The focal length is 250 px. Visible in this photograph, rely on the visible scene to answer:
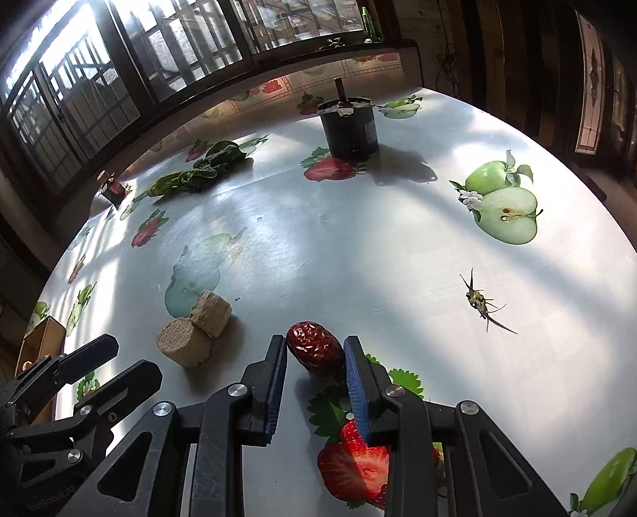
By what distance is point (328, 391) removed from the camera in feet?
0.374

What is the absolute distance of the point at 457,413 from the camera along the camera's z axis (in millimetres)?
61

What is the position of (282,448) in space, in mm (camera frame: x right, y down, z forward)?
(-18, 94, 98)

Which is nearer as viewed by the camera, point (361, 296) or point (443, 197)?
point (361, 296)

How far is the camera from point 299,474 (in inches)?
3.43

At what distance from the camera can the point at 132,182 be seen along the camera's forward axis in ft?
1.742

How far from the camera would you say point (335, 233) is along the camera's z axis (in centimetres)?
18.7

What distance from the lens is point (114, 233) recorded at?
34.8 cm

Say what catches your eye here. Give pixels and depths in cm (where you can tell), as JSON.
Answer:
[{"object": "wrinkled dark red date", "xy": [314, 353], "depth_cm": 11.0}, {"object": "cardboard box", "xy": [41, 339]}]

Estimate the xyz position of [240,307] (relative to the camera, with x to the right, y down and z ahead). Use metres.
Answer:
(-0.053, 0.033, 0.164)

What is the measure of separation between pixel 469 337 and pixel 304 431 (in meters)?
0.099

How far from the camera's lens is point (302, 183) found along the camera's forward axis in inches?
9.81

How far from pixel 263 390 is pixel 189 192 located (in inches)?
13.27

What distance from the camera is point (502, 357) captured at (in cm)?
9.7

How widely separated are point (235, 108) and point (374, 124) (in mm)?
370

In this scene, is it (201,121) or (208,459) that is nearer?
(208,459)

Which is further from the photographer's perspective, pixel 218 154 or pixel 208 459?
pixel 218 154

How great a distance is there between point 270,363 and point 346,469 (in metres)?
0.064
